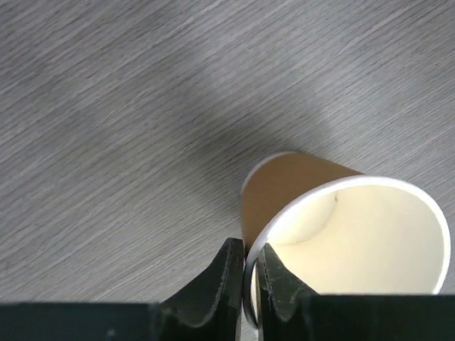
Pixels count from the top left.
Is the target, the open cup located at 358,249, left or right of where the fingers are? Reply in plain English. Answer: The lateral correction needed for the open cup located at 358,249 is to the right.
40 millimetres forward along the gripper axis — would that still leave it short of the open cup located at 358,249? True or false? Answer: False
